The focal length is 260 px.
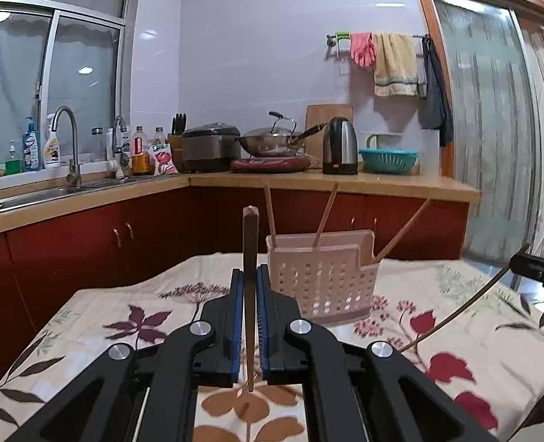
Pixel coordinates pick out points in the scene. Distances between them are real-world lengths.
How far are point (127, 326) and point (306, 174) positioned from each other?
33.98 inches

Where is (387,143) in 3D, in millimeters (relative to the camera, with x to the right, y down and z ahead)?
(532, -345, 1078)

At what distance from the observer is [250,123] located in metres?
1.51

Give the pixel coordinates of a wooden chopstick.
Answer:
[248, 248]

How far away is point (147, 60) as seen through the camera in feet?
4.42

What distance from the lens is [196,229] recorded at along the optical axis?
1145mm

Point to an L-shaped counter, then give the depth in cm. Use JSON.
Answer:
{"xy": [290, 179], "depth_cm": 90.8}

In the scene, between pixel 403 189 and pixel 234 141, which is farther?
pixel 234 141

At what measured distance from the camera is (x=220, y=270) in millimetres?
665

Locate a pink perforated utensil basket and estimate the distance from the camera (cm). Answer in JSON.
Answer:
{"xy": [322, 278], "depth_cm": 39.1}

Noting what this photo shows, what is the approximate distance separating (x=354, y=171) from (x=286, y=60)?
845 millimetres

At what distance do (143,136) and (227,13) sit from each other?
1064 millimetres

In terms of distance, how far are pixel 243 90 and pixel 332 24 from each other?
2.287 feet

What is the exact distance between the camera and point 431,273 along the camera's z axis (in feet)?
1.88

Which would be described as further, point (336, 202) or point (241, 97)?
point (241, 97)

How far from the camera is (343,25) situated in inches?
45.11

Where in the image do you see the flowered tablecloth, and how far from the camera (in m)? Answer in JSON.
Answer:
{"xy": [119, 308], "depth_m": 0.438}

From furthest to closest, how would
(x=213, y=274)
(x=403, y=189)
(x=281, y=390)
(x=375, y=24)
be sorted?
(x=375, y=24)
(x=403, y=189)
(x=213, y=274)
(x=281, y=390)

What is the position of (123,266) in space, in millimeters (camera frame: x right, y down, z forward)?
(-504, 160, 786)

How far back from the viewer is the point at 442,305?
0.44 meters

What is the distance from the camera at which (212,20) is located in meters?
1.42
